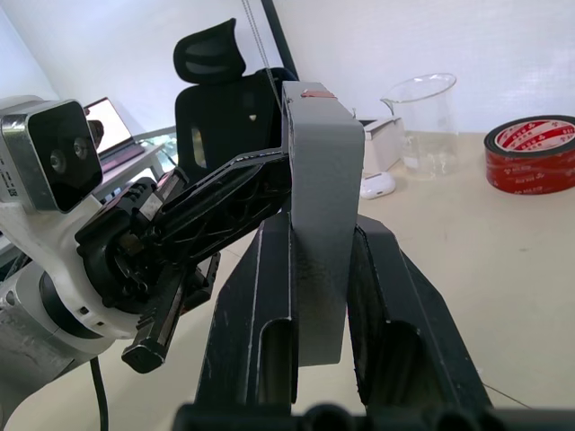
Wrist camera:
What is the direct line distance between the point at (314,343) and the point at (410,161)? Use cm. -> 45.0 cm.
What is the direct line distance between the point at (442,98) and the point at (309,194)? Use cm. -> 42.8 cm.
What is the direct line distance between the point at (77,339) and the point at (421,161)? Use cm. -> 45.1 cm.
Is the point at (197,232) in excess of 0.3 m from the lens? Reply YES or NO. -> NO.
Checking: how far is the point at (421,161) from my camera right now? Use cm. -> 48.6 cm.
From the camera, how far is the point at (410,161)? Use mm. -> 497 mm.
